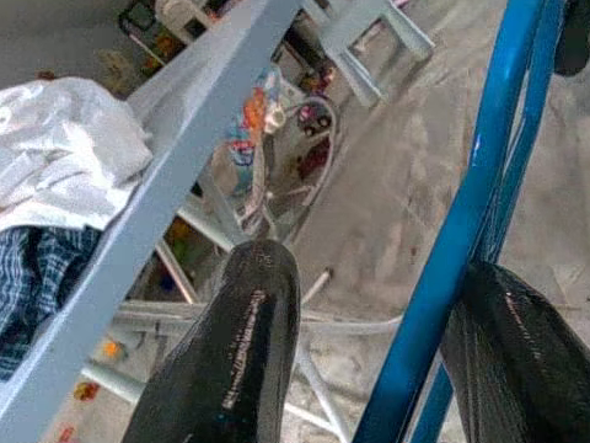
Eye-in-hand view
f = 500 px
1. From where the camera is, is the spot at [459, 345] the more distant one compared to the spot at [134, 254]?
no
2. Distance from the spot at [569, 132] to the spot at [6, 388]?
around 1204 mm
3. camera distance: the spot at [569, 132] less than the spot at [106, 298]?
no
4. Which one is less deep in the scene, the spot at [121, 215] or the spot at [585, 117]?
the spot at [121, 215]
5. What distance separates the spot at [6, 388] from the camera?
around 508 mm
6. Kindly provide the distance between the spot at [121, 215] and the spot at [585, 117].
around 1087 mm
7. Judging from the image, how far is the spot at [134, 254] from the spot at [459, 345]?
around 493 mm
